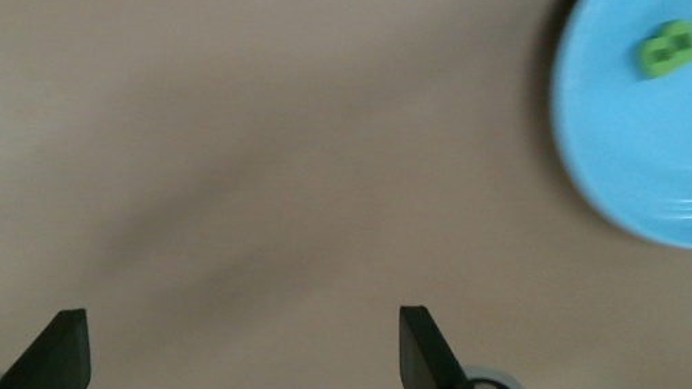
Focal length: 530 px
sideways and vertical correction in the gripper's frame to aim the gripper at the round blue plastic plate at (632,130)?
It's 0.213 meters to the right and 0.041 meters up in the gripper's frame.
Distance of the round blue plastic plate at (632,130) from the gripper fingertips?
About 0.257 meters straight-line.
